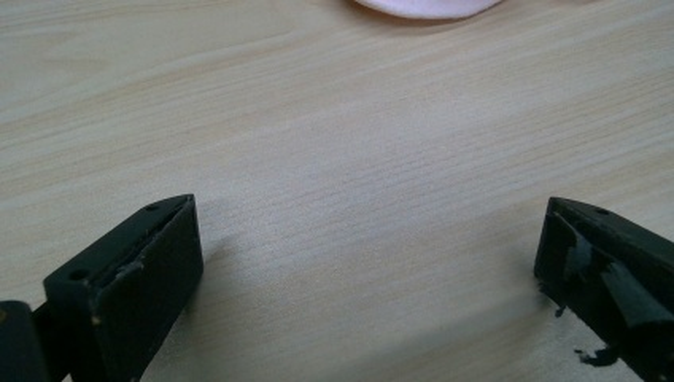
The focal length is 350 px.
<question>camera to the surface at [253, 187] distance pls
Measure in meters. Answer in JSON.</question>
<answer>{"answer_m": 0.108}</answer>
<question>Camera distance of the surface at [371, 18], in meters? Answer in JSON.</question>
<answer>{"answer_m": 0.142}</answer>
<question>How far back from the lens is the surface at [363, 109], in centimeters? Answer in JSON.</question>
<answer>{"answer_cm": 12.1}</answer>
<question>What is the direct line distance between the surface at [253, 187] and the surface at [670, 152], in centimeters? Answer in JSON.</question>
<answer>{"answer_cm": 13.6}</answer>
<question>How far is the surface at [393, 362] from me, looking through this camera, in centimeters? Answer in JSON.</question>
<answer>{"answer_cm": 8.6}</answer>
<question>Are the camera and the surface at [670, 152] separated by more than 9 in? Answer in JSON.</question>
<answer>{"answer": false}</answer>
